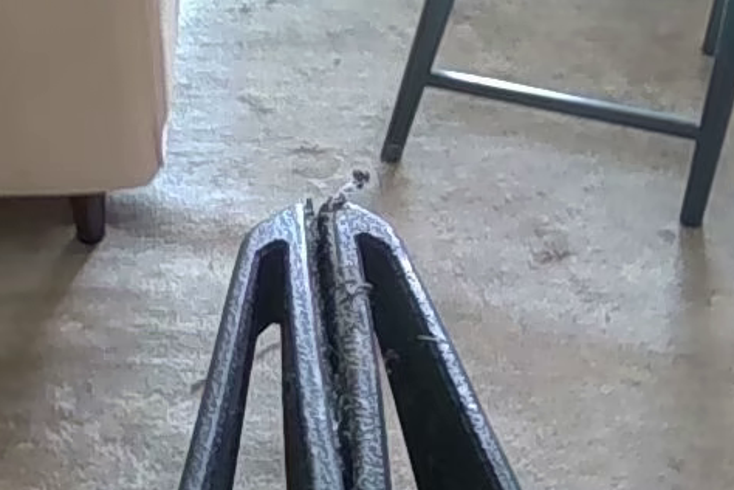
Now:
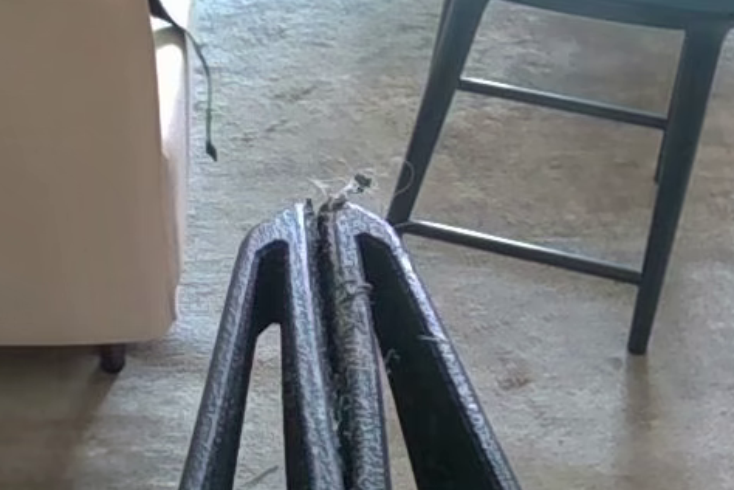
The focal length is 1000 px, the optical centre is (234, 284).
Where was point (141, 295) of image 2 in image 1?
[122, 133]
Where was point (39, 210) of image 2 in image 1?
out of view
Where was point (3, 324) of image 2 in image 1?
out of view
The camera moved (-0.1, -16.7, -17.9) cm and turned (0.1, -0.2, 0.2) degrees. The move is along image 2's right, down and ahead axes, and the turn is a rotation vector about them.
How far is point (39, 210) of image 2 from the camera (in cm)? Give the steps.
Match in image 1: out of view, so can't triangulate
Estimated depth: about 106.1 cm
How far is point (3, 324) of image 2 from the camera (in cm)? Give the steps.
Match in image 1: out of view, so can't triangulate
Estimated depth: about 121.0 cm
